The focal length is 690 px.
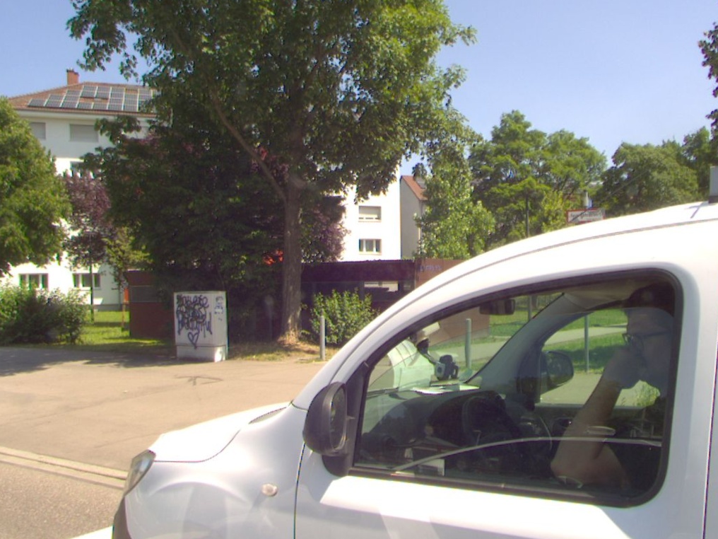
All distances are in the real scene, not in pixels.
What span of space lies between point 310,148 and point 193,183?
2.82 metres

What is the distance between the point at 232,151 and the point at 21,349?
741 cm

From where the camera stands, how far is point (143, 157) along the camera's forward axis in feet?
54.5

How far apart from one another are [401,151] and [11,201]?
20.6m

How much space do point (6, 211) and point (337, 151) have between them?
19.0 m

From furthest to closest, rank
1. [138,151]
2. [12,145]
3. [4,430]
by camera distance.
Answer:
[12,145]
[138,151]
[4,430]

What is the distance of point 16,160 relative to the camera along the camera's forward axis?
98.1ft

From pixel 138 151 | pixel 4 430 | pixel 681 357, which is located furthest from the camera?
pixel 138 151

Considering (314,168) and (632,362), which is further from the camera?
(314,168)

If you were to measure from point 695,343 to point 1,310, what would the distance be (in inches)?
822

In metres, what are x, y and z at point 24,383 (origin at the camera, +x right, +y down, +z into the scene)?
(-5.46, 1.79, 11.37)

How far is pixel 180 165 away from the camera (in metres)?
16.8

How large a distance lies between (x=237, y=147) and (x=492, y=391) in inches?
547

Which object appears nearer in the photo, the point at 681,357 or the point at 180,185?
the point at 681,357

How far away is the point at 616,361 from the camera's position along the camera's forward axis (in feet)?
5.97

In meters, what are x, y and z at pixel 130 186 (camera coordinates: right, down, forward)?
(-5.39, -1.87, 16.56)

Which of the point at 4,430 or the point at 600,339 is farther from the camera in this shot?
the point at 4,430

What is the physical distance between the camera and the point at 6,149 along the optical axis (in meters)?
29.7

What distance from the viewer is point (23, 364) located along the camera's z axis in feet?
45.9

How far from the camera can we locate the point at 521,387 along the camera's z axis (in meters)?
3.40

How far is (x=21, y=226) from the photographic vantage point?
29594 mm

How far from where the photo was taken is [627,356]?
1.85m

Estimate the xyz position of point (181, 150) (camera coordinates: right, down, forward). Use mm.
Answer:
(-4310, -2776, 17049)
